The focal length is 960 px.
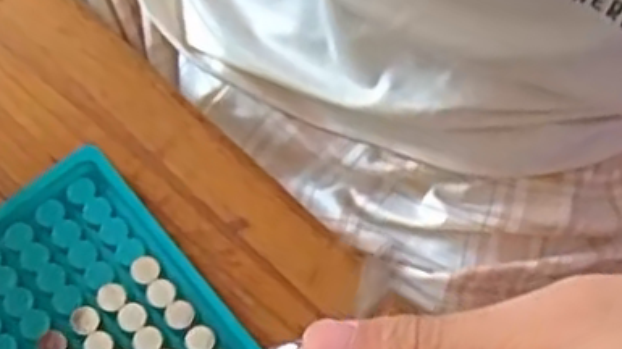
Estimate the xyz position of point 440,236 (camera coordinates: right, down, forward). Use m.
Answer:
(0.055, 0.027, 0.413)

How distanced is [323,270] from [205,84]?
0.346 ft

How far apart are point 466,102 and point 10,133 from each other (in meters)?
0.191

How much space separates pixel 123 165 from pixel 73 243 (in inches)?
1.54

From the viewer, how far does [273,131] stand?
425 mm

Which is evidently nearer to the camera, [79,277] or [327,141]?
[79,277]

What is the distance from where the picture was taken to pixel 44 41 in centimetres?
42.2

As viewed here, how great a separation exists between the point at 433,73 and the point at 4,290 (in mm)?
192

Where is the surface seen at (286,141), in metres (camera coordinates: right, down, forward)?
(-0.011, -0.015, 0.426)

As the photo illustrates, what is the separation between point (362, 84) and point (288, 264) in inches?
3.13

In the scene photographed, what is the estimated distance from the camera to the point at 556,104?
1.235ft

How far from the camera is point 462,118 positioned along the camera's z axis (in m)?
0.391

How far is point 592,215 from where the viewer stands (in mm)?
412

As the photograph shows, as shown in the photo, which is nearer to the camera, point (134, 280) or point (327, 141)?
point (134, 280)

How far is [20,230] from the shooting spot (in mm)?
382

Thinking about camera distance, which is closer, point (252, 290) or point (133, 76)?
point (252, 290)

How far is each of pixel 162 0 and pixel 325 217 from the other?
126mm

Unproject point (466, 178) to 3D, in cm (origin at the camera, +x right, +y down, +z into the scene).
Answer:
(6.5, 0.2, 41.1)

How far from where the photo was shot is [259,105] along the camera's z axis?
1.383 ft

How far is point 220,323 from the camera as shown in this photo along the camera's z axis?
37.1 cm

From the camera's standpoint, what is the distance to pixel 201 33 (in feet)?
1.385
